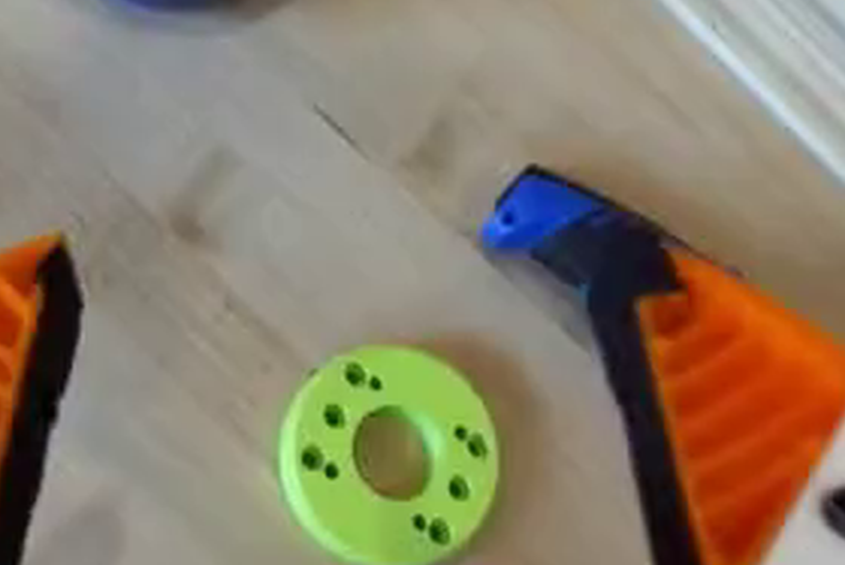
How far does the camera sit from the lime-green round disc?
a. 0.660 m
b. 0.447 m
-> b
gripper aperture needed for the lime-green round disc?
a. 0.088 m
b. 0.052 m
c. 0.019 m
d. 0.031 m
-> a
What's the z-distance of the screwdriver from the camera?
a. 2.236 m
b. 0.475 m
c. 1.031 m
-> b
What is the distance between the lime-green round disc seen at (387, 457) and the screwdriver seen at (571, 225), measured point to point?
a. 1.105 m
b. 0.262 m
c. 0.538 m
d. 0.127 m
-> d
